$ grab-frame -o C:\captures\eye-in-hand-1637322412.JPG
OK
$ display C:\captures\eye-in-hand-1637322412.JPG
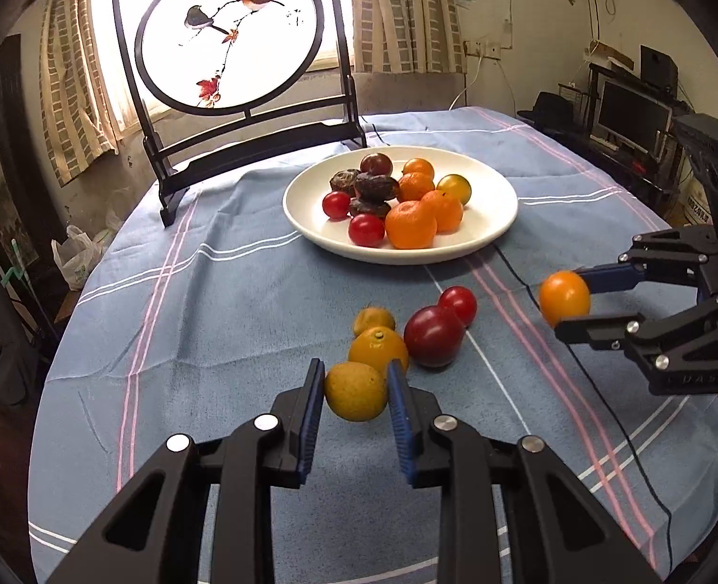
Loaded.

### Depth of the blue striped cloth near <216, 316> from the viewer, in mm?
230

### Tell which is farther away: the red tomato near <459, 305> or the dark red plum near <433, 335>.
red tomato

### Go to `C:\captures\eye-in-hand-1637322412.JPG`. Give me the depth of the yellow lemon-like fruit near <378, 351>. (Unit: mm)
159

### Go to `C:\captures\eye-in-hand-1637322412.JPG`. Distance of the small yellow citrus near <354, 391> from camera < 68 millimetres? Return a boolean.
False

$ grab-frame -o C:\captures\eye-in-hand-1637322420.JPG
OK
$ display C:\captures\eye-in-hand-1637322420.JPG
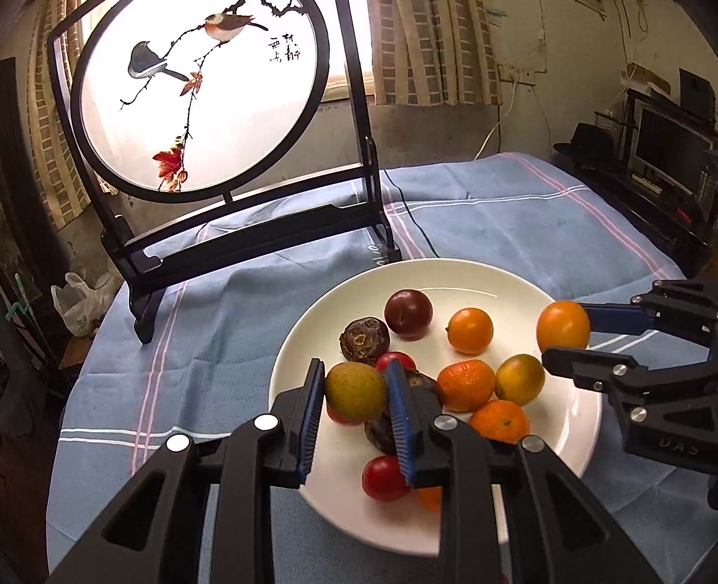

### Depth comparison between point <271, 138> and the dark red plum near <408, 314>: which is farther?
point <271, 138>

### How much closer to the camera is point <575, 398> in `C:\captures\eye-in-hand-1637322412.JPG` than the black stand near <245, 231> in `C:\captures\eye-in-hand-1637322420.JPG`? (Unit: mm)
190

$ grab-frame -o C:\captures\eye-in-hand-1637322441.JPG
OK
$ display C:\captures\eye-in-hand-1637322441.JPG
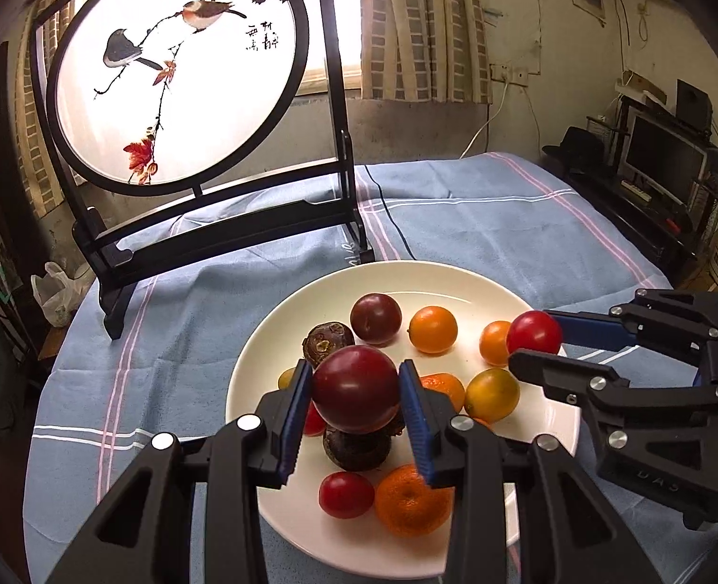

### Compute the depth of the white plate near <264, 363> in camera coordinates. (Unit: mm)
214

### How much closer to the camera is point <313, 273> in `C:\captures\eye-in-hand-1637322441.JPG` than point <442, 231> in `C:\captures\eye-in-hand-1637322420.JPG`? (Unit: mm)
54

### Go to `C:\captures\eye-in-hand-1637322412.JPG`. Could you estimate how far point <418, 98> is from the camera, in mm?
1011

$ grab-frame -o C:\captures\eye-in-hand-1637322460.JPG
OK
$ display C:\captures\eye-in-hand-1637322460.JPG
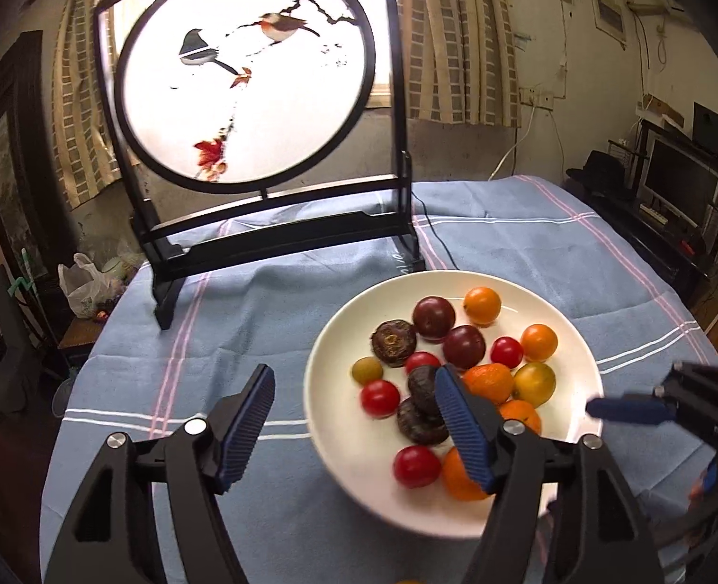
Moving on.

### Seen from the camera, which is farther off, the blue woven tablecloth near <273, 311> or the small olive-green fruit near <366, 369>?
blue woven tablecloth

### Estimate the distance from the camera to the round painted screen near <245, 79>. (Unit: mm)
232

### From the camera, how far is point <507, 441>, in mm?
68

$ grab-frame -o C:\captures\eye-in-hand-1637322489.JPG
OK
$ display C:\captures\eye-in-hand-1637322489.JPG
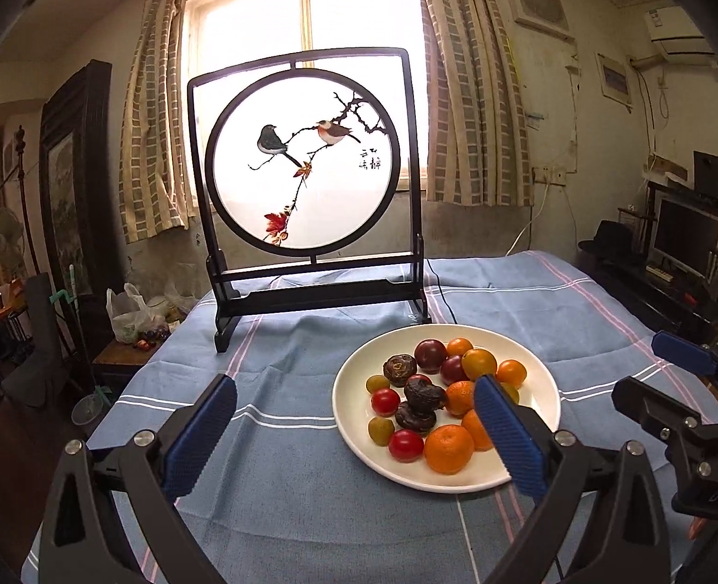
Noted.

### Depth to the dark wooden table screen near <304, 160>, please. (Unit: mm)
401

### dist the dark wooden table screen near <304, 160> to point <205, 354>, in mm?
345

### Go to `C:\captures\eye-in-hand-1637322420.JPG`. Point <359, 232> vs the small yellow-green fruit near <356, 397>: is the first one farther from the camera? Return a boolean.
True

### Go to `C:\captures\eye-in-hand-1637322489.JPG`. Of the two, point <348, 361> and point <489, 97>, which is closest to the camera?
point <348, 361>

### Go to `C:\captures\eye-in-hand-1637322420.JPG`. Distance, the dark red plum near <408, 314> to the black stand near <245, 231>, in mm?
228

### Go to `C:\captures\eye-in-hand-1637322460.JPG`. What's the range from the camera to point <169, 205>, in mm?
955

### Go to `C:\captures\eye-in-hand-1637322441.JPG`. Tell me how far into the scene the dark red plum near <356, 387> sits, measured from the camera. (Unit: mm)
104

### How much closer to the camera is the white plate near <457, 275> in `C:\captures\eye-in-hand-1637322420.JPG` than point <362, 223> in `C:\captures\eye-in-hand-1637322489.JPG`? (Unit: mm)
176

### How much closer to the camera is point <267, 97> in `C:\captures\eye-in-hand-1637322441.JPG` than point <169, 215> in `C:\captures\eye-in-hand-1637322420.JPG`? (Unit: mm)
705

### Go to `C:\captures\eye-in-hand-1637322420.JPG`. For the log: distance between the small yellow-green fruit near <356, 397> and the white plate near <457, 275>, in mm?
208

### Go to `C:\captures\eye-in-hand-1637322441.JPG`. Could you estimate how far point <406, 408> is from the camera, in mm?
101

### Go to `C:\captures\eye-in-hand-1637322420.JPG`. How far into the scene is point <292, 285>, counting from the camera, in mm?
342

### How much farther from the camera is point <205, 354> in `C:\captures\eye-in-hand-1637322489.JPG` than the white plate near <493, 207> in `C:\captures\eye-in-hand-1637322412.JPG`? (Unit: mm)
136

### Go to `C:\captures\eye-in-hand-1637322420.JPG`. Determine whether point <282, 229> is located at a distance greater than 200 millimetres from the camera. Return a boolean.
True

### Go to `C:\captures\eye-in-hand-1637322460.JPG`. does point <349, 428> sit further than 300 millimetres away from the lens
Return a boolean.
False

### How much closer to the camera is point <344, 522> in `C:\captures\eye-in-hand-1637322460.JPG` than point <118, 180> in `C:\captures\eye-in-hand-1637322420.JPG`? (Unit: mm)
72

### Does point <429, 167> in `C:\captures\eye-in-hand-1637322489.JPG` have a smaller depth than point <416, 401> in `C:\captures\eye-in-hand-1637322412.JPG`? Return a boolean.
False

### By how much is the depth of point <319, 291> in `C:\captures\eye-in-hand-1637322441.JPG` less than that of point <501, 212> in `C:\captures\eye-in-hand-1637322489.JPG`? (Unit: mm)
828

